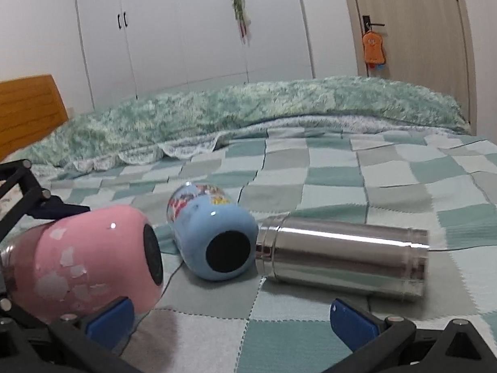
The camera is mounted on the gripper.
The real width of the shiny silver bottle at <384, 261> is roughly 6.1 cm.
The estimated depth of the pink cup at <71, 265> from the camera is 16.8 cm.
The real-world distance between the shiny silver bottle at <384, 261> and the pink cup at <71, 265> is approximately 23.0 cm.
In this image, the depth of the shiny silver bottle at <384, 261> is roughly 22.2 cm.
